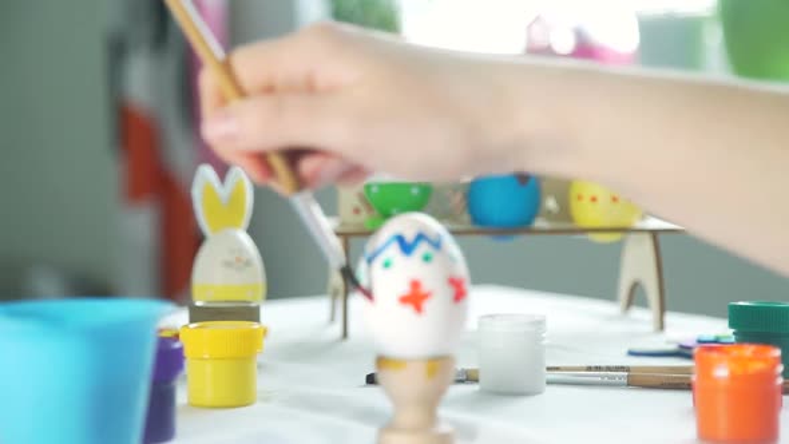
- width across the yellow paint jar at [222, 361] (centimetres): 3.8
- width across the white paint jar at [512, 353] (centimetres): 3.1
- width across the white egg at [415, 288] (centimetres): 3.8
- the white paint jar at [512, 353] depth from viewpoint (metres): 0.749
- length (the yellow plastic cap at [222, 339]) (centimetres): 3.7
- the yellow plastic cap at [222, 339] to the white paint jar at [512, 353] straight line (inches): 5.4
